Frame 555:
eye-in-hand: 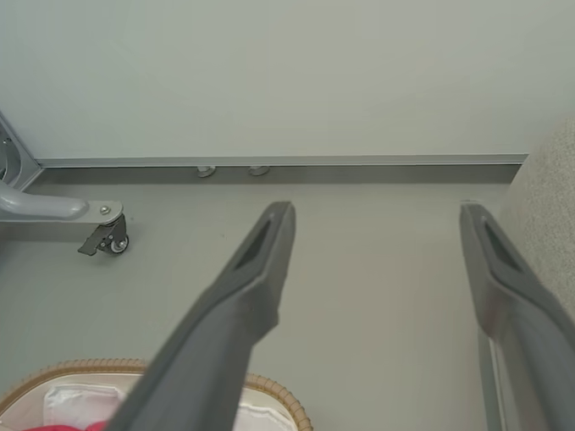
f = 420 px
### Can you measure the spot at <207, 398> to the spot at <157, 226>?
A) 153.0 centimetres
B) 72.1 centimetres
B

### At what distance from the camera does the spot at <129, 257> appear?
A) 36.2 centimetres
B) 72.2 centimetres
B

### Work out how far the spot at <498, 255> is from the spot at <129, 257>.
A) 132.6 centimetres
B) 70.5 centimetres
B

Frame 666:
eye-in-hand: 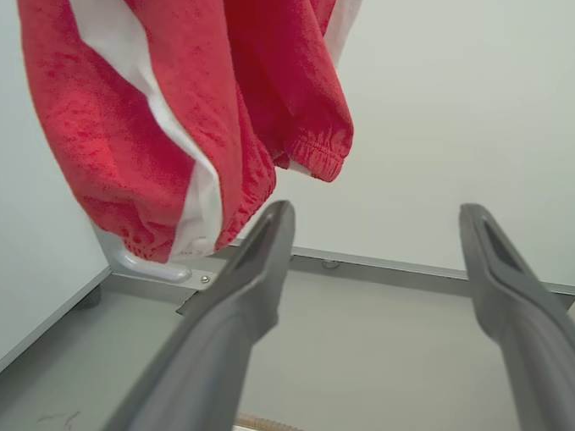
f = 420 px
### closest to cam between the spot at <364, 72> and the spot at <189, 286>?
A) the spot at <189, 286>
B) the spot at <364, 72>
B

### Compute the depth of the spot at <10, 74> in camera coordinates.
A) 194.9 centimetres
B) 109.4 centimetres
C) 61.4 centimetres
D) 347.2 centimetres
C

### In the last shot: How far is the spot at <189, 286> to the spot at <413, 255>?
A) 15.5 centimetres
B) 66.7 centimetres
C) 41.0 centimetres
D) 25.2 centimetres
C

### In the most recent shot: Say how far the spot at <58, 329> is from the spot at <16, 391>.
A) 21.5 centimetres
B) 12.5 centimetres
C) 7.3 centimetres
B

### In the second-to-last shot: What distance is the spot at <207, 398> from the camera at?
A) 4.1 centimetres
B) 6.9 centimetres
B

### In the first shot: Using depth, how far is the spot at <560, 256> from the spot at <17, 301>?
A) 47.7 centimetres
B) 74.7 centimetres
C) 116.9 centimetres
B

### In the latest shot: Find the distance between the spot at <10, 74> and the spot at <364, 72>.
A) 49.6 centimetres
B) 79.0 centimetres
A

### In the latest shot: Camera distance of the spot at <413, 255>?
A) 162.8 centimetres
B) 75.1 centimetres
B

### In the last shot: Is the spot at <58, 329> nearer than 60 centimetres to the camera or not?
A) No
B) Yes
A

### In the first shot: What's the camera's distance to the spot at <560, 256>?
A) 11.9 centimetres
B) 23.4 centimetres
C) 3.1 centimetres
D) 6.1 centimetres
B

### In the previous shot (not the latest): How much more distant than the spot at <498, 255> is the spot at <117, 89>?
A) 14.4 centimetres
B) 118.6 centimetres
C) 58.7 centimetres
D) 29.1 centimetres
C

